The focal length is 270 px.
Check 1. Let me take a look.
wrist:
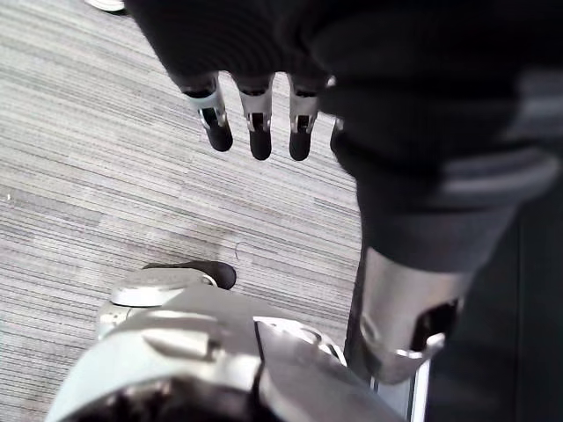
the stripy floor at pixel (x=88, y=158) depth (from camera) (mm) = 527
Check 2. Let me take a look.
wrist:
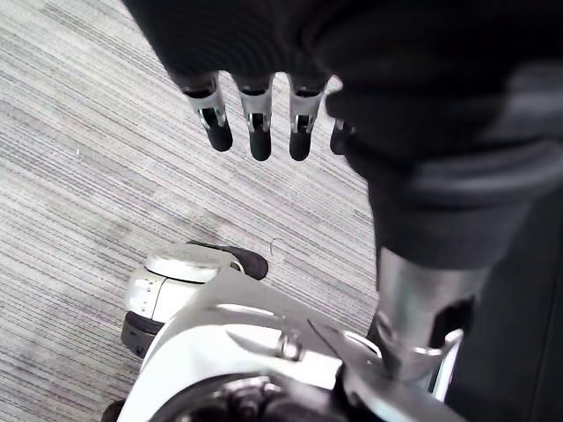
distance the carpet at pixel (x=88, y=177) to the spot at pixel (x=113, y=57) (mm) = 260
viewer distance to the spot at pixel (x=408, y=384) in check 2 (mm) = 101
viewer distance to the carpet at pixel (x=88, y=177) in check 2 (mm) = 513
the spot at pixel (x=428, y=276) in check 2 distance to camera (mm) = 73
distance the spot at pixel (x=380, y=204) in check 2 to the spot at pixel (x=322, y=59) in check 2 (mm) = 37
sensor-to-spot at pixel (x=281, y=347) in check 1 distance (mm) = 146
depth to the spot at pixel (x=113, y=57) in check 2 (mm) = 557
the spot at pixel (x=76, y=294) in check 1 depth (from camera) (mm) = 477
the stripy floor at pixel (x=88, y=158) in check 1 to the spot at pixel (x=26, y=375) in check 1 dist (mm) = 392
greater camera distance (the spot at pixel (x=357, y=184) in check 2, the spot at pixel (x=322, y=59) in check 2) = spot at pixel (x=357, y=184) in check 2
